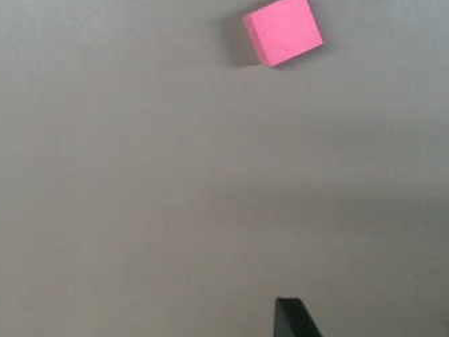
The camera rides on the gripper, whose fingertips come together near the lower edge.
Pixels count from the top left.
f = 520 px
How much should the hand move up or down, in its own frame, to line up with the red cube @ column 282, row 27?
It's 13.5 cm up in the gripper's frame.

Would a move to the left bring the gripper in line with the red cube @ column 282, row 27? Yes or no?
No.

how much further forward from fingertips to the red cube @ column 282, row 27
38.4 cm in the pointing direction.

